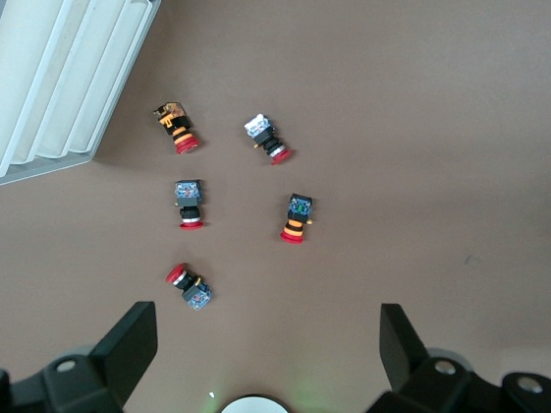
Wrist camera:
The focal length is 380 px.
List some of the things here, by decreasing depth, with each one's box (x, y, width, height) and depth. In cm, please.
small toy robot: [166, 264, 46, 47]; 64.5 cm
small toy robot: [175, 180, 28, 50]; 60.3 cm
small toy robot: [280, 194, 32, 50]; 60.1 cm
small toy robot: [153, 102, 46, 52]; 58.2 cm
small toy robot: [245, 114, 47, 51]; 57.9 cm

